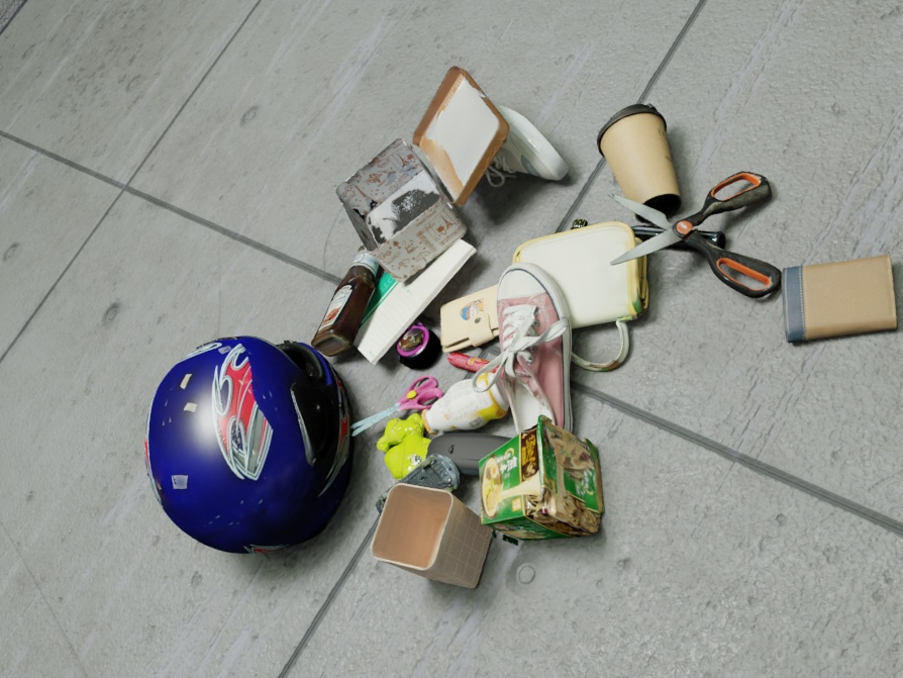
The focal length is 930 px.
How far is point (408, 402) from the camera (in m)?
1.201
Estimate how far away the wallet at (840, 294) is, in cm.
100.1
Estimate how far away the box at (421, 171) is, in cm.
128.3
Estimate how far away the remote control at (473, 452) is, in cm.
112.4
